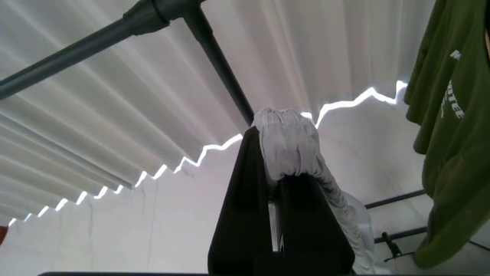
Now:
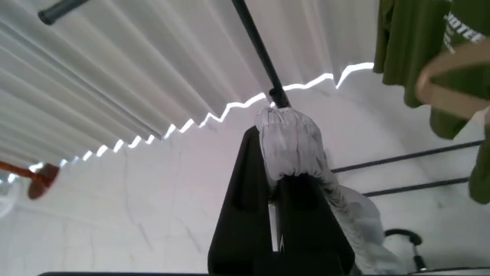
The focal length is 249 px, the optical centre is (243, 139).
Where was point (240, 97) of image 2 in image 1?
[216, 139]
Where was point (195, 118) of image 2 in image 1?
[169, 163]
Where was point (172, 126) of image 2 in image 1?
[144, 173]
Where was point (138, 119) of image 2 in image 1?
[104, 168]
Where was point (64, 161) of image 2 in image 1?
[14, 220]
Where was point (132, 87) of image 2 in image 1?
[96, 136]
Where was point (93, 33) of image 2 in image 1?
[49, 83]
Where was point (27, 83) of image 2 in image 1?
out of view
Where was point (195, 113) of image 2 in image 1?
[169, 159]
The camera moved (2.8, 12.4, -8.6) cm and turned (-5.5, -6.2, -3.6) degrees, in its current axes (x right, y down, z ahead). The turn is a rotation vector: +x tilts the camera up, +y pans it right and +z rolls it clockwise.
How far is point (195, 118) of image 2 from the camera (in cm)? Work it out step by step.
Match in image 1: (169, 163)
Lens distortion: small
Corrected for the turn = (169, 163) rotated by (5.5, 6.2, 3.6) degrees = (197, 135)
Parallax in y = 135 − 118 = 17 px
Pixels from centre = 135 − 139 = -4 px
Depth = (focal length × move down − pixels from centre × move ahead) / parallax = (249 × 12.4 − (-4) × (-8.6)) / 17 = (3087.6 − 34.4) / 17 = 3053.2 / 17 = 179.6 cm
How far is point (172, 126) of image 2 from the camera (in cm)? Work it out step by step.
Match in image 1: (144, 173)
Lens distortion: small
Corrected for the turn = (144, 173) rotated by (5.5, 6.2, 3.6) degrees = (174, 143)
Parallax in y = 143 − 126 = 17 px
Pixels from centre = 143 − 139 = 4 px
Depth = (focal length × move down − pixels from centre × move ahead) / parallax = (249 × 12.4 − 4 × (-8.6)) / 17 = (3087.6 − (-34.4)) / 17 = 3122 / 17 = 183.6 cm
